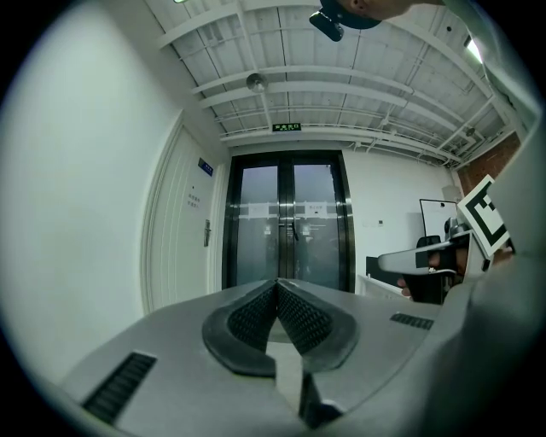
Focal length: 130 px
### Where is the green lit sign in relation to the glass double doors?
The green lit sign is above the glass double doors.

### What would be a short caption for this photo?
Gripper view of a white room with glass doors

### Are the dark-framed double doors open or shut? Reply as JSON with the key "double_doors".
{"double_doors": "shut"}

### Estimate depth: pixel x=189, y=157.
1.15 metres.

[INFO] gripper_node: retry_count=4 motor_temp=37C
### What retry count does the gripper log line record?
4 retries

